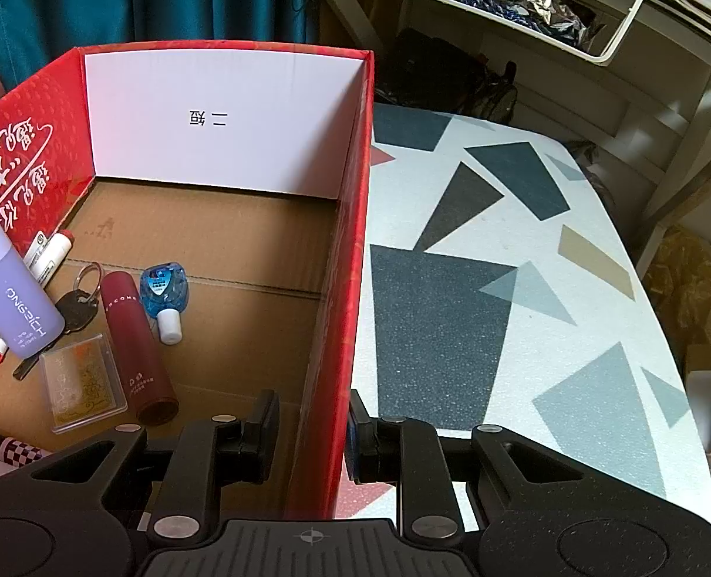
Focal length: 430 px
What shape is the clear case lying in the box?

The clear case is roughly square and flat.

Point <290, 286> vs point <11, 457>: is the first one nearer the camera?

No.

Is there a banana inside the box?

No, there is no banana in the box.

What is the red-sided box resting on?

A table with a geometric-patterned top

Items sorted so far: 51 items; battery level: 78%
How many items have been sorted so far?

51 items

